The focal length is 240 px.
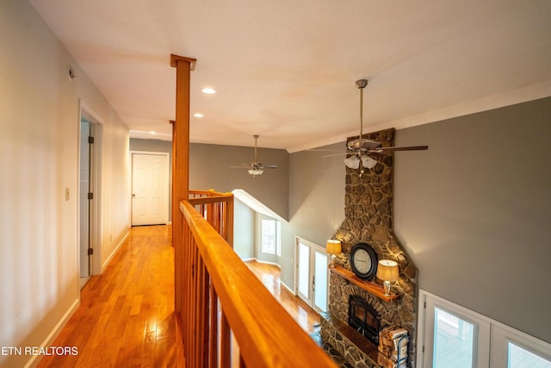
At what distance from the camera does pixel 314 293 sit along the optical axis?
22.4ft

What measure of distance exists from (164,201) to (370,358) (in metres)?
5.97

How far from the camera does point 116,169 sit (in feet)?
12.4

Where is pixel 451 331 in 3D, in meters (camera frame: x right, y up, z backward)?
(2.57, -2.15, -3.47)

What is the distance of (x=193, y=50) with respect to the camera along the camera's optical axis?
1985 mm

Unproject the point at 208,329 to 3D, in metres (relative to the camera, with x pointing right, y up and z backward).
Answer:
(-0.26, -0.56, -0.92)

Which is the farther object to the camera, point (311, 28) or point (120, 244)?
point (120, 244)

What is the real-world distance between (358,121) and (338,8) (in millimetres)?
2959

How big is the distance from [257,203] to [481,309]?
20.3 ft

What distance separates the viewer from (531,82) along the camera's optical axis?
2.50 meters

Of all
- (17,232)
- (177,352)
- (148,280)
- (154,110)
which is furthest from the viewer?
(154,110)

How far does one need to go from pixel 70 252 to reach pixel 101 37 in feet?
5.84

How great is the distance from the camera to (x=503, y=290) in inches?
113

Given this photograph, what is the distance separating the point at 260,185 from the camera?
24.7 ft

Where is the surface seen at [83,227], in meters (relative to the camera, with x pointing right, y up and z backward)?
(-2.31, -0.52, -2.86)

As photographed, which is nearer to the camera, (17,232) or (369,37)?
(17,232)

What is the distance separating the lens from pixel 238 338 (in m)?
0.42

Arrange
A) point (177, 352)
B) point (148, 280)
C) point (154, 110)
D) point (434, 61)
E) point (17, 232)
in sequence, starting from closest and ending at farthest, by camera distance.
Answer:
1. point (17, 232)
2. point (177, 352)
3. point (434, 61)
4. point (148, 280)
5. point (154, 110)

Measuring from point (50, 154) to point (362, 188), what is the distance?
469 cm

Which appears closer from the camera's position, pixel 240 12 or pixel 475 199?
pixel 240 12

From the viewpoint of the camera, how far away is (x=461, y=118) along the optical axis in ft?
10.8

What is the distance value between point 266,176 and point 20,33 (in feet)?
20.8

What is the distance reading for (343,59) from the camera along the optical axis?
6.87 feet
